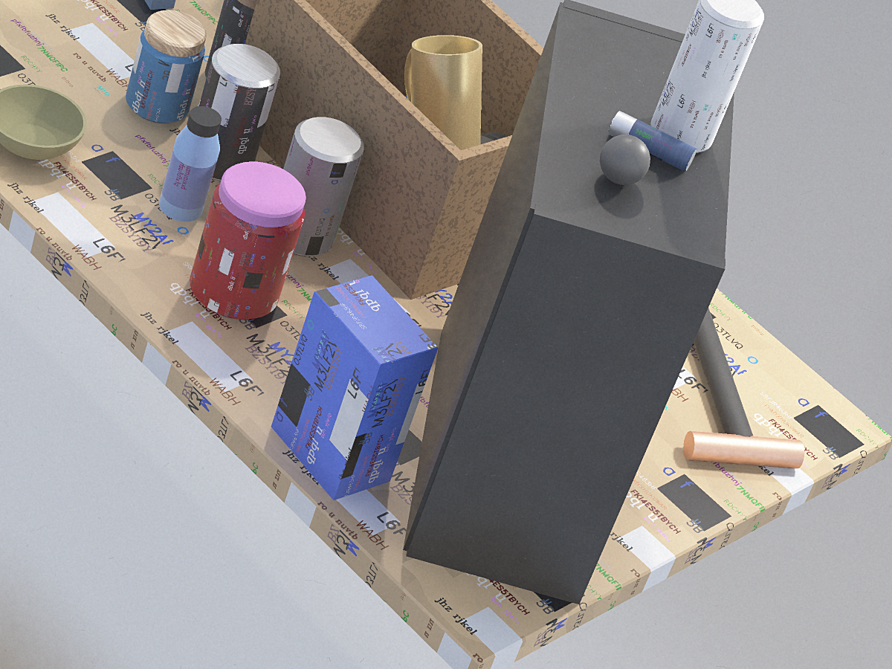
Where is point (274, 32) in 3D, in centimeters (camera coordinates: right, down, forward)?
(-16.4, -29.0, 280.6)

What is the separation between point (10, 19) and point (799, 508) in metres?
1.288

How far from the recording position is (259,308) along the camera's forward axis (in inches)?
104.64

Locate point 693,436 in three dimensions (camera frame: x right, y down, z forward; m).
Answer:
(0.226, 0.094, 2.678)

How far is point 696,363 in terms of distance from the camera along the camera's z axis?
9.188ft

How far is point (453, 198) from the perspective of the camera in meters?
2.687

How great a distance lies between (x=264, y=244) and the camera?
260.4cm

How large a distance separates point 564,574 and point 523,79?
57.4 cm

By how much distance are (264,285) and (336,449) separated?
212 millimetres

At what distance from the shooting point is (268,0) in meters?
2.799

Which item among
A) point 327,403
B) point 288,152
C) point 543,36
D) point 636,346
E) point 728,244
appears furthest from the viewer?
point 543,36

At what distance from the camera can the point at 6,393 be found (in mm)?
3456

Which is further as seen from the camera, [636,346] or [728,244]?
[728,244]

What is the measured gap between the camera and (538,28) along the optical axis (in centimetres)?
435.2

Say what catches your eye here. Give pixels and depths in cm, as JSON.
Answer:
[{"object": "mug", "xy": [447, 85], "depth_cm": 272.9}, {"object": "bowl", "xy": [39, 122], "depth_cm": 279.5}]

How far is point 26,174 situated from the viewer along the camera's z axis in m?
2.741

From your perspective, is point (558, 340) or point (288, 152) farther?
point (288, 152)

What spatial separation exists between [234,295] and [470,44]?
1.135 ft
